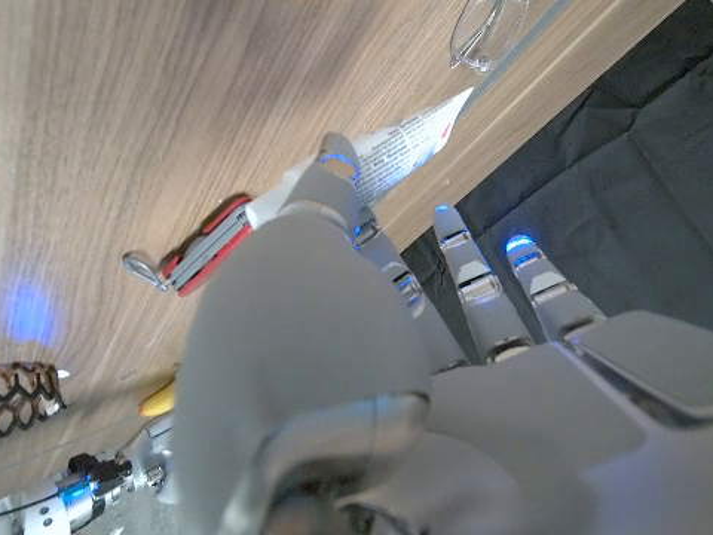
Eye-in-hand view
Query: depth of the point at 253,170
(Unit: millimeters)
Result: The depth is 284mm.
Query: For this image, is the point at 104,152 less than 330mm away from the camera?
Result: yes
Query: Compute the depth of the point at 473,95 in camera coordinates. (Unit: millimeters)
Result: I'd estimate 367mm.
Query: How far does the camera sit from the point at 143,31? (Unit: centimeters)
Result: About 16.8cm.
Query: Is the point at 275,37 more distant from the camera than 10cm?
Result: yes
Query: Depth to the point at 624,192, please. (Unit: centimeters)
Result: Roughly 57.4cm from the viewpoint.
